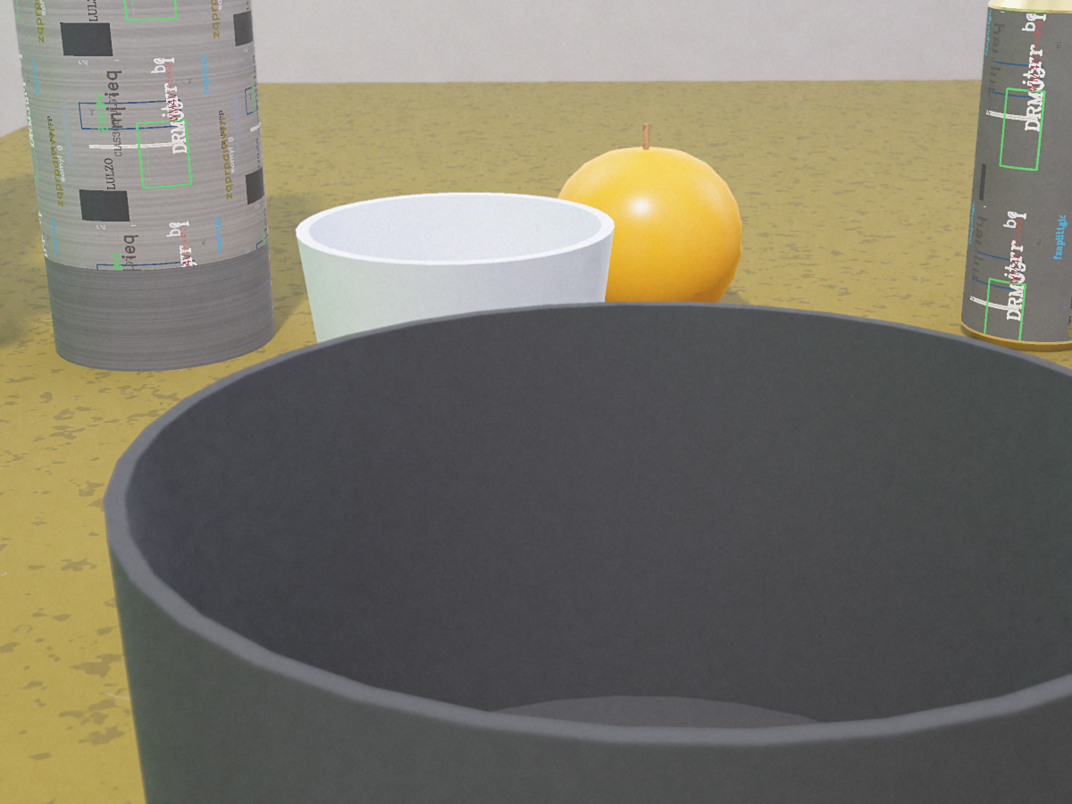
<question>quick check: point x=278, y=234 or point x=97, y=523 closer to cam?</question>
<answer>Point x=97, y=523, I think.</answer>
<question>Please report the distance between the lens and point x=117, y=548.</question>
<answer>Roughly 204 millimeters.</answer>
<question>What's the range from the camera to point x=120, y=523?</question>
<answer>About 212 millimeters from the camera.</answer>
<question>Can you tell me which is farther away, point x=407, y=291 or point x=868, y=305?</question>
<answer>Point x=868, y=305 lies farther out.</answer>
<question>Could you estimate how far point x=842, y=435 is from the camera?</question>
<answer>Somewhere near 310 millimeters.</answer>
